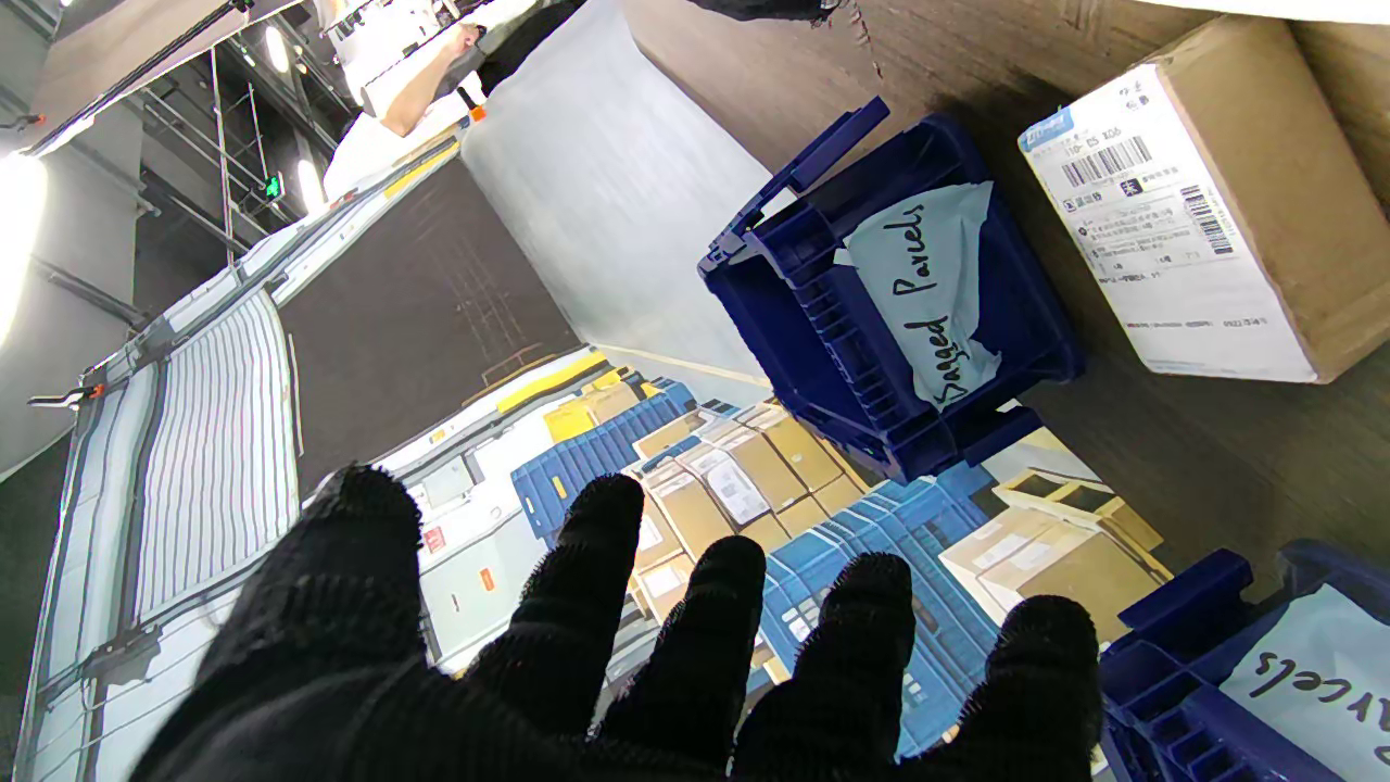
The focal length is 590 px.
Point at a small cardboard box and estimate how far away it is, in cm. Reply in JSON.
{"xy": [1195, 164], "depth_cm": 20.1}
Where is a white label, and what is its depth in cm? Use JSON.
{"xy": [1116, 164], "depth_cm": 22.7}
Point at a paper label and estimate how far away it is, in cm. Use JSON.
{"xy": [1310, 680], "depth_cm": 25.3}
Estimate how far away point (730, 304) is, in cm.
62.2
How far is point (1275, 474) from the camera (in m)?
0.307
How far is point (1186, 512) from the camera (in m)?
0.383
